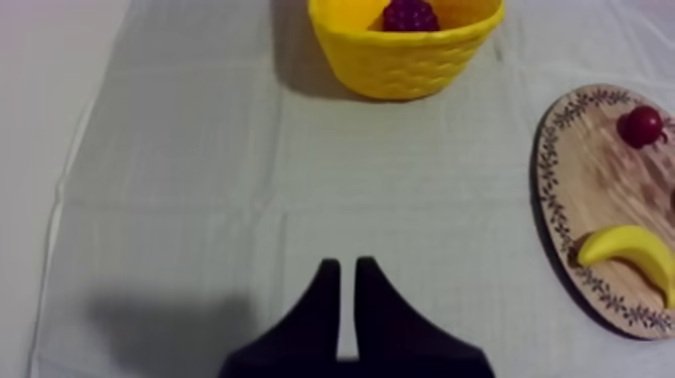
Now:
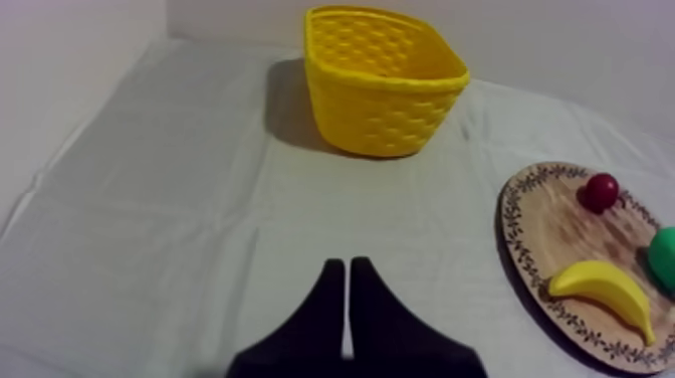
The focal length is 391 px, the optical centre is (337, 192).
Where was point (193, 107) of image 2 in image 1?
[196, 63]
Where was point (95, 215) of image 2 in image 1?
[126, 222]
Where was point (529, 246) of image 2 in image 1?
[563, 201]
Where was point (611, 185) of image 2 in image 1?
[654, 121]
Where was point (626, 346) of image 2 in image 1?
[646, 309]
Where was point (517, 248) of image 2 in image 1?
[551, 205]
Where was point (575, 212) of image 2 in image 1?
[613, 148]
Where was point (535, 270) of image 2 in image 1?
[567, 230]
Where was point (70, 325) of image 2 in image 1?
[134, 342]
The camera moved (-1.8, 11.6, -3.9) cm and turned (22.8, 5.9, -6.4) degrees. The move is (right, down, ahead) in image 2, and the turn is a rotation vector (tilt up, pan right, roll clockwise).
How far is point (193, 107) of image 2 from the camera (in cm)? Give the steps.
Match in image 1: (196, 63)
Lens distortion: too large to triangulate
Depth by eye ≈ 50.1 cm
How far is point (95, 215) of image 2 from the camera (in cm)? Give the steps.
Match in image 1: (126, 222)
Lens distortion: too large to triangulate
Depth by eye ≈ 34.6 cm
